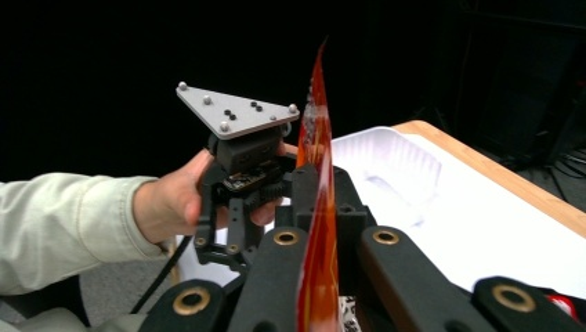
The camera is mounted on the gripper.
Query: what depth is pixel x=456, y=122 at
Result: 1.533 m
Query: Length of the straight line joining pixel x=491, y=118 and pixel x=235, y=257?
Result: 1.702 m
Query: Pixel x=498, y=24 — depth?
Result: 1.125 m
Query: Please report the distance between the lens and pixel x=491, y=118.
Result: 1.499 m
